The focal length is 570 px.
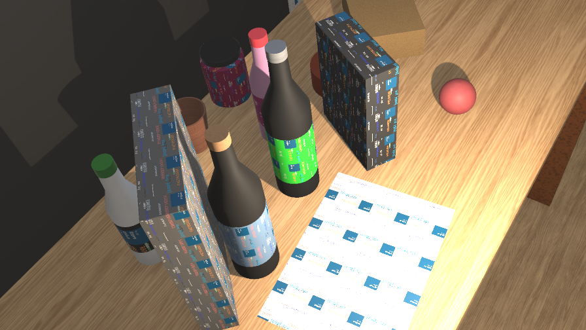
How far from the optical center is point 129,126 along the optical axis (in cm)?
154.2

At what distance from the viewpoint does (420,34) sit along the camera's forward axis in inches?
44.85

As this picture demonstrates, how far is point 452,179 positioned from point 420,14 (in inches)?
18.06

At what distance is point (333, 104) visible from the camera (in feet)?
3.361

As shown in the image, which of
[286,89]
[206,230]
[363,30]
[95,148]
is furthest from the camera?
[95,148]

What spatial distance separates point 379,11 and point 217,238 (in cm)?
61.1

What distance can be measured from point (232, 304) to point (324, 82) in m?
0.423

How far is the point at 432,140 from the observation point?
1036 mm

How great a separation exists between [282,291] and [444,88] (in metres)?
0.469

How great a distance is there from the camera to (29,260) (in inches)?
56.37

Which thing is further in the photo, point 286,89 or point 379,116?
point 379,116

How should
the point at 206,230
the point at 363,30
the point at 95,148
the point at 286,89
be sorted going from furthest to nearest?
the point at 95,148
the point at 363,30
the point at 286,89
the point at 206,230

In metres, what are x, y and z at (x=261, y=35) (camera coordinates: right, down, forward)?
(-0.050, -0.205, 0.910)

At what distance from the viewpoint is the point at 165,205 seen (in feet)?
2.047

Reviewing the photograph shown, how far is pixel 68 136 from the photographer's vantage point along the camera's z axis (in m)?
1.381

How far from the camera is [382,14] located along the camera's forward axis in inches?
46.24

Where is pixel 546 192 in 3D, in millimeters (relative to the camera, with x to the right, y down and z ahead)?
(817, 88, 1845)

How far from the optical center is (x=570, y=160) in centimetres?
199.0

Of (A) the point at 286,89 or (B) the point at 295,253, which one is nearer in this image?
(A) the point at 286,89

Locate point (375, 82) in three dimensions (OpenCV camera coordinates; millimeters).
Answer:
(123, -123, 853)

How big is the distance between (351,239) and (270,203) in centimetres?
15.7

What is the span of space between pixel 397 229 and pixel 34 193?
89.7 centimetres

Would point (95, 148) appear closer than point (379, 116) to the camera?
No
